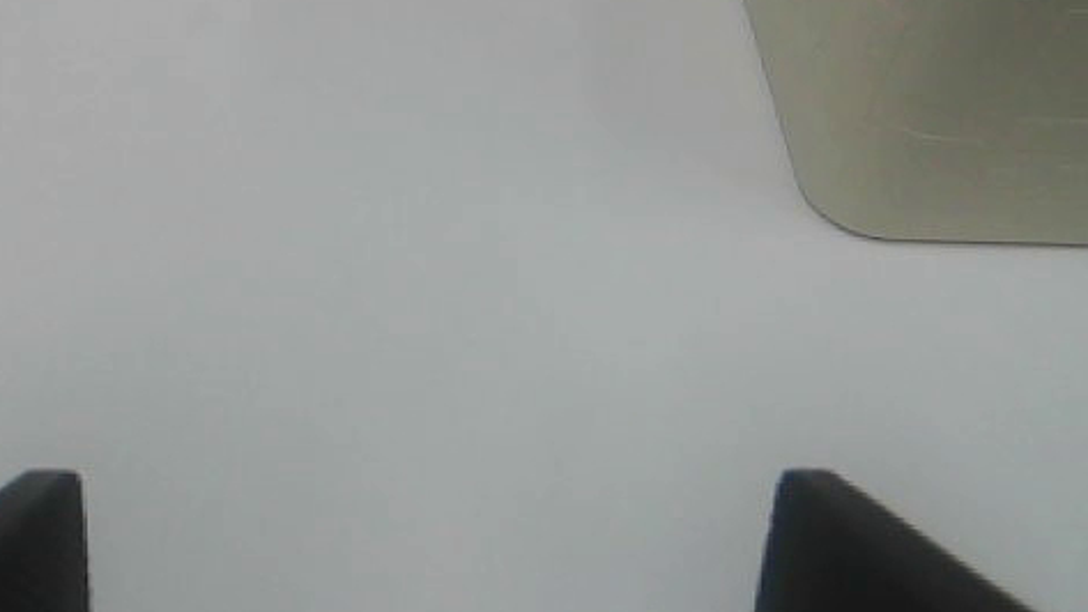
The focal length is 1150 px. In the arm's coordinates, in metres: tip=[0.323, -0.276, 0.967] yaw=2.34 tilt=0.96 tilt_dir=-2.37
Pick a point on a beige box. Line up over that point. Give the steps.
Beige box: pixel (932, 21)
Where the gripper would land: below the image
Gap right in the image ≈ 0.172 m
Gap up in the image ≈ 0.236 m
Image right, in the arm's axes = (cos(yaw), sin(yaw)) = (cos(2.34), sin(2.34)) = (-0.696, 0.718)
Image up, in the arm's axes = (-sin(yaw), cos(yaw)) = (-0.718, -0.696)
Move = gap right * image right + gap up * image up = 0.172 * (-0.696, 0.718) + 0.236 * (-0.718, -0.696) = (-0.289, -0.041) m
New position = tip + move = (0.323, -0.276) + (-0.289, -0.041) = (0.034, -0.317) m
Length of the move = sqrt((-0.289)^2 + (-0.041)^2) = 0.292 m
Lined up to begin with (within 0.02 m)? 0.292 >= 0.02, so no
